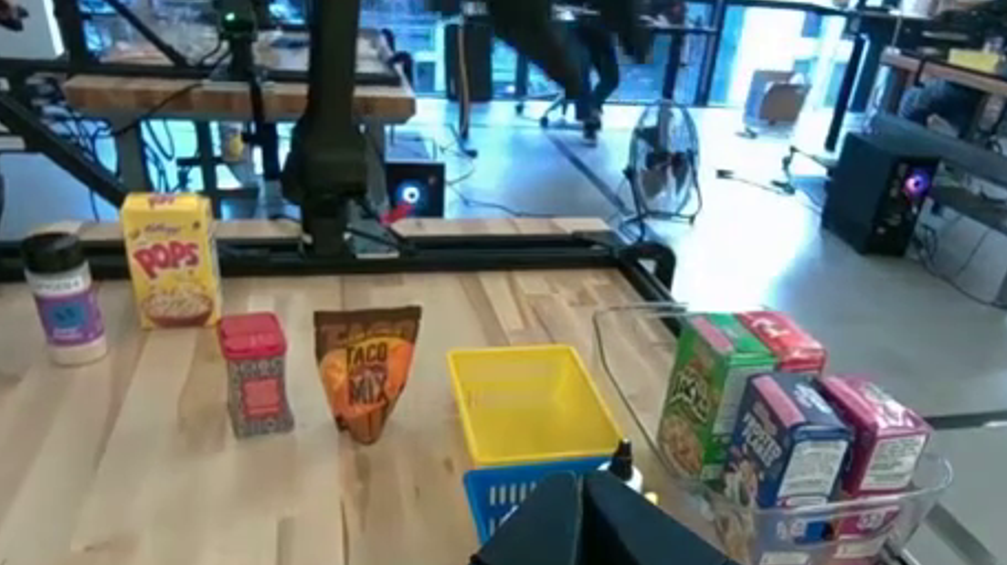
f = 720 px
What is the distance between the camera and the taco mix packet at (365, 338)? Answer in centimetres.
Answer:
approx. 54.6 centimetres
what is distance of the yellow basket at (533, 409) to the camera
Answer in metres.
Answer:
approx. 0.632 metres
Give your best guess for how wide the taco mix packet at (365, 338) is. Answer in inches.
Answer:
approx. 2.6 inches
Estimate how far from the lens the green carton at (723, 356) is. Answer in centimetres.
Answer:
approx. 49.6 centimetres
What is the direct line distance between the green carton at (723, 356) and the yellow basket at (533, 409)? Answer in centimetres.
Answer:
approx. 19.1 centimetres
